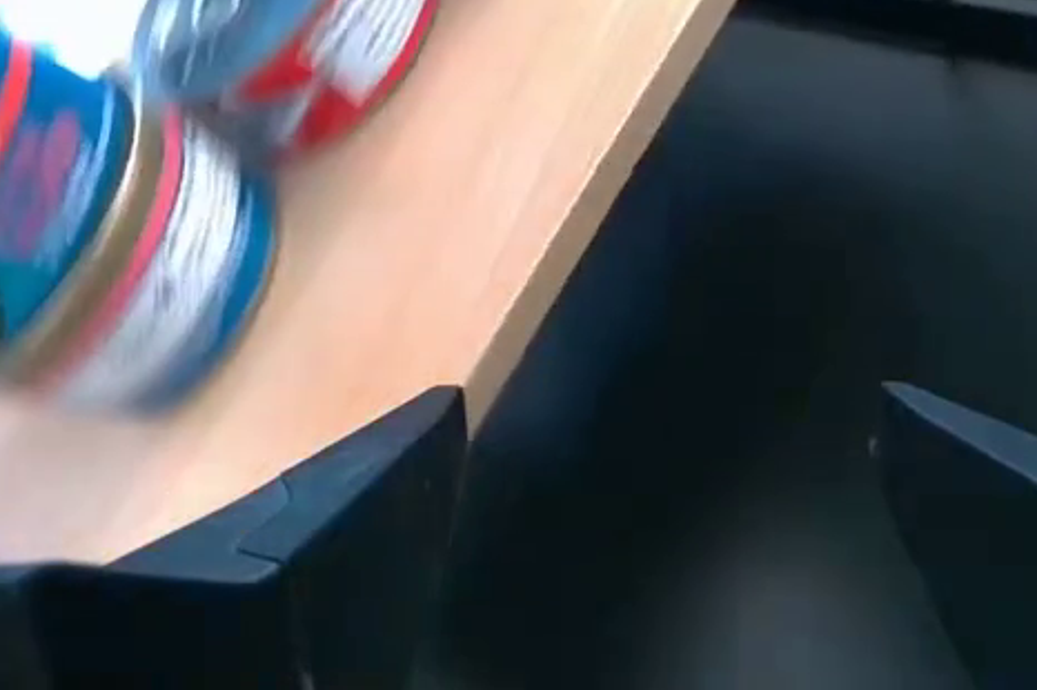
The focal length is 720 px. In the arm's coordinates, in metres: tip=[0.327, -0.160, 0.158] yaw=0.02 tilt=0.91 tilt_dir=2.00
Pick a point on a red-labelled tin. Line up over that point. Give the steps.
Red-labelled tin: pixel (297, 1)
Where the gripper would land: (861, 534)
Gap right in the image ~ -0.087 m
Gap up in the image ~ 0.108 m
Image right, in the arm's axes = (cos(yaw), sin(yaw)) = (cos(0.02), sin(0.02)) = (1.000, 0.020)
Image up, in the arm's axes = (-sin(yaw), cos(yaw)) = (-0.020, 1.000)
Move = gap right * image right + gap up * image up = -0.087 * (1.000, 0.020) + 0.108 * (-0.020, 1.000) = (-0.089, 0.106) m
Target = tip + move = (0.327, -0.160) + (-0.089, 0.106) = (0.238, -0.054) m
Length of the move = sqrt((-0.089)**2 + 0.106**2) = 0.138 m
Lined up before the move (within 0.02 m)? 0.138 >= 0.02, so no
